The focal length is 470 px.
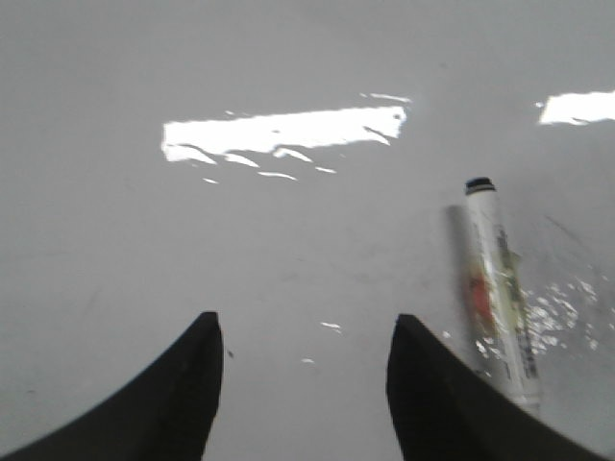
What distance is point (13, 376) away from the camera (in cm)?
19.2

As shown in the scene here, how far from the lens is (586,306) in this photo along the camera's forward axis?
0.950ft

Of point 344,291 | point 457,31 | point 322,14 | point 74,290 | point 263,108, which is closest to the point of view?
point 74,290

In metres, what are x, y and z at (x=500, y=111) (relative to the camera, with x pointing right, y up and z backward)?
(0.127, 0.066, -0.316)

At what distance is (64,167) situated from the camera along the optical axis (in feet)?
0.730

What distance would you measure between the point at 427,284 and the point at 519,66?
18.0 cm

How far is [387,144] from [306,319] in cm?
11.5

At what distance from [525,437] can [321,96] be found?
233mm

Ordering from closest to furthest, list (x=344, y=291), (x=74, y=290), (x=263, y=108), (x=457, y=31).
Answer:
(x=74, y=290) → (x=344, y=291) → (x=263, y=108) → (x=457, y=31)

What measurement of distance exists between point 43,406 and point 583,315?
0.288 meters

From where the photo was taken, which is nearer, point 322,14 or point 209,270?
point 209,270

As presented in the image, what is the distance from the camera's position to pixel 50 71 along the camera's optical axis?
23.7 centimetres

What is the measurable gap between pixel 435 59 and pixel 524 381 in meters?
0.201

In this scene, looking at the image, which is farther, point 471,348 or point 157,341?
point 471,348

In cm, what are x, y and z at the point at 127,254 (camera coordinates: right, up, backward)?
(-8.3, -2.0, -21.8)

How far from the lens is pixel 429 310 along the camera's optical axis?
0.256 meters

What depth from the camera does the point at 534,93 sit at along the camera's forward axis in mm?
331

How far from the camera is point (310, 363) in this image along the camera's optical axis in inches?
8.97

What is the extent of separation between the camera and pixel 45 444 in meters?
0.063

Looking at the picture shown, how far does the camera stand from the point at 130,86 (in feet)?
0.806

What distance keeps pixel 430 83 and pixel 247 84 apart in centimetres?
11.9

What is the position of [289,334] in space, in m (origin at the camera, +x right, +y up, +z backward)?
(-0.009, -0.060, -0.229)

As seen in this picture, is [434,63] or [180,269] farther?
[434,63]
